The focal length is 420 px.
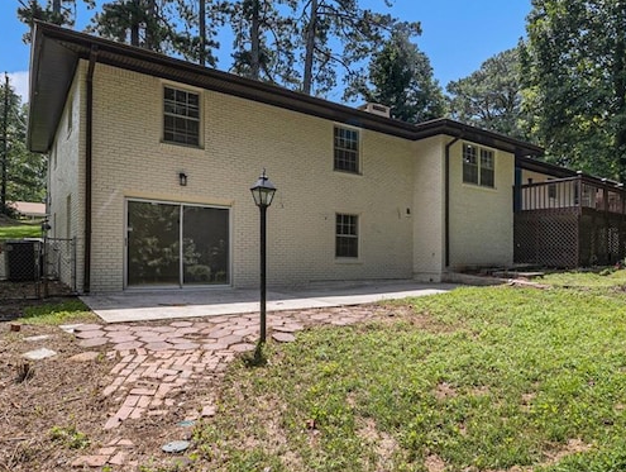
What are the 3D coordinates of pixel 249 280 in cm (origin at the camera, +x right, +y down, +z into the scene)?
(-148, 105, 1014)

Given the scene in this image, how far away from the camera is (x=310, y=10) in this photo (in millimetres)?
23711

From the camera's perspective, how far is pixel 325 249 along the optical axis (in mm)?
11429

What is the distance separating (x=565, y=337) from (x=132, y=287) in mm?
7806

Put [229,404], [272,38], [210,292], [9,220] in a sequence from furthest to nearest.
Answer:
[9,220] > [272,38] > [210,292] > [229,404]

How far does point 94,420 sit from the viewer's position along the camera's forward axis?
3.34 meters

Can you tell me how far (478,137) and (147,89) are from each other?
31.2 ft

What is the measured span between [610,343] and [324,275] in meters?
7.42

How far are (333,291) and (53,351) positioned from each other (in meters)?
6.27

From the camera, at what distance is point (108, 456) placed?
115 inches

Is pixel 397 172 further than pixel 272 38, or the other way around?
pixel 272 38

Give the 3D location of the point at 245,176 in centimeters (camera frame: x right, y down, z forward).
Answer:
(-159, -144, 1014)

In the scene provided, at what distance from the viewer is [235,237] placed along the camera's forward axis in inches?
393

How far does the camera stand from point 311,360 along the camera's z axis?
4449 mm

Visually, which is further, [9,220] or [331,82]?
[9,220]

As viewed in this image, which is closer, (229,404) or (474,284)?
(229,404)

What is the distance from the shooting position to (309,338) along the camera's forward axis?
516 centimetres

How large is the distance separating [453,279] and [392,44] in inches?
681

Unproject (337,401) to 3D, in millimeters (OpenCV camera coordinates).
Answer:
(212, 1396, 3553)

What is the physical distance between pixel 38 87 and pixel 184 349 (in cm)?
892

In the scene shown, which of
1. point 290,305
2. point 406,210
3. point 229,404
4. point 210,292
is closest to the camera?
point 229,404

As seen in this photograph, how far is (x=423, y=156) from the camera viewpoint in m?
12.9

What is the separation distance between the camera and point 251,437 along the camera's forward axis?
10.3 ft
